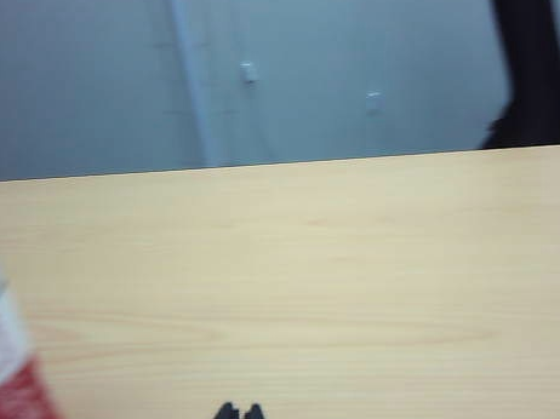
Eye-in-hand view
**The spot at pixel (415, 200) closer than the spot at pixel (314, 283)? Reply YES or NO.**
NO.

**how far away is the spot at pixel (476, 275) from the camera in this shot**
43.6 cm.

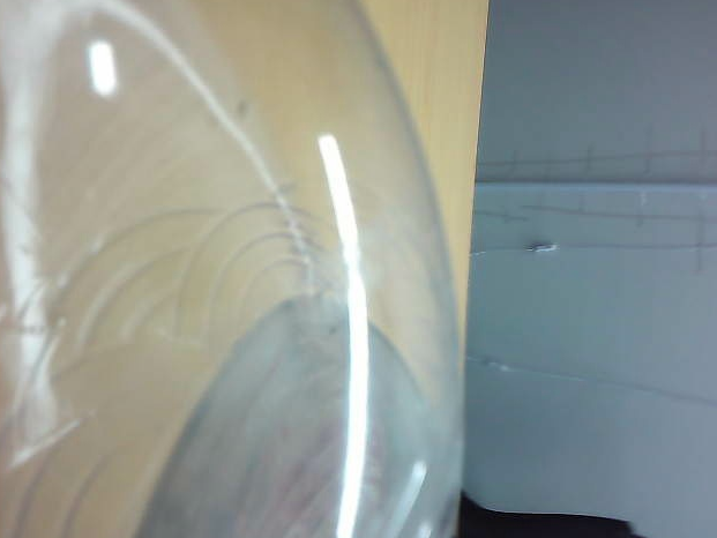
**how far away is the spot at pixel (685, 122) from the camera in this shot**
158.0 cm.

